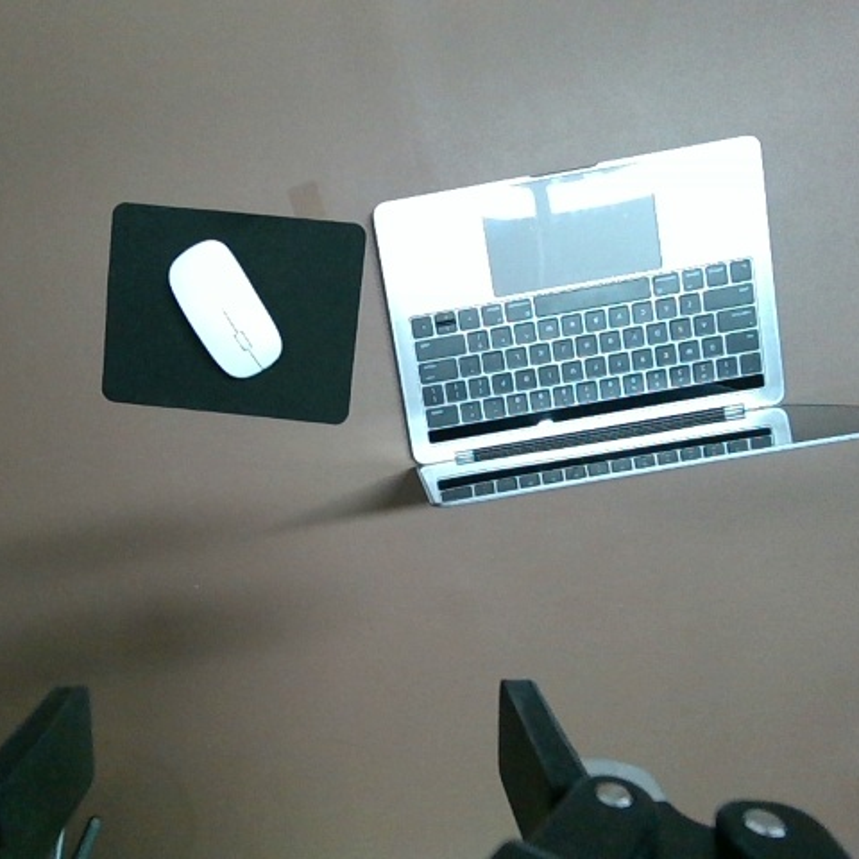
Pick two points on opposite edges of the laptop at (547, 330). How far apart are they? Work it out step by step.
Actual span ≈ 30.2 cm
Opposite edges: (398, 357), (773, 290)
Apparent span = √((773 - 398)² + (357 - 290)²) = 381 px
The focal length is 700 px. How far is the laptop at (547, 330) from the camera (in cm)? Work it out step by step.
Distance from the camera = focal length · actual span / apparent span = 700 · 30.2 / 381 = 55.5 cm
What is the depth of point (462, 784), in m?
0.61
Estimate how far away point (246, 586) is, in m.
0.60
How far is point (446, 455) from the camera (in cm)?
57.0
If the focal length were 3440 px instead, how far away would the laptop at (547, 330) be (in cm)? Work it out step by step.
Distance from the camera = focal length · actual span / apparent span = 3440 · 30.2 / 381 = 272.7 cm
